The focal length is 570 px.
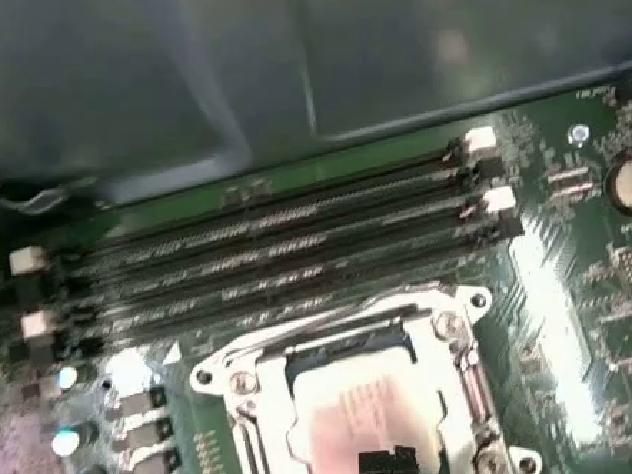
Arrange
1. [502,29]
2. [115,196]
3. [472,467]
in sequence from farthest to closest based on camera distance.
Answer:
[115,196]
[472,467]
[502,29]

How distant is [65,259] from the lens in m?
0.191

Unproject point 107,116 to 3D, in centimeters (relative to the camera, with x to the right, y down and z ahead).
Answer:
(-5.1, -2.9, 14.3)

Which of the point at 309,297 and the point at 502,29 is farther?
the point at 309,297

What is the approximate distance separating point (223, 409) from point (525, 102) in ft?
0.488

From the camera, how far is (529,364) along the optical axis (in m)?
0.184

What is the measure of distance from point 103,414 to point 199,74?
0.385 feet

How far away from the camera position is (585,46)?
16.9 centimetres

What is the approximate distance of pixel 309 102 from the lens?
0.161 metres

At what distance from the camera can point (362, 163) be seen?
0.197 metres

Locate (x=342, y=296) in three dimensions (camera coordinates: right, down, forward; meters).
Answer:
(0.009, 0.020, 0.189)

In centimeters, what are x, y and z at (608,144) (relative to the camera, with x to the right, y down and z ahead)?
(10.4, -3.3, 19.5)

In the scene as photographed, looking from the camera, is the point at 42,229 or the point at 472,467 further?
the point at 42,229

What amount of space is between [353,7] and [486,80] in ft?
0.244

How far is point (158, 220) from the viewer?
19.6 cm

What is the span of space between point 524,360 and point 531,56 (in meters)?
0.097

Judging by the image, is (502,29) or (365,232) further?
(365,232)

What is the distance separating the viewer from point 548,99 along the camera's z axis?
0.199 m

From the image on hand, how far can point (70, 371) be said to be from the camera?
0.183 metres

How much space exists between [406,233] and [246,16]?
9.8 cm

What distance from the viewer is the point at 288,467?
0.177 m

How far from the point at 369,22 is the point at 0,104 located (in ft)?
0.268

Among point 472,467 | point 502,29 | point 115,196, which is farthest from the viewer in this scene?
point 115,196
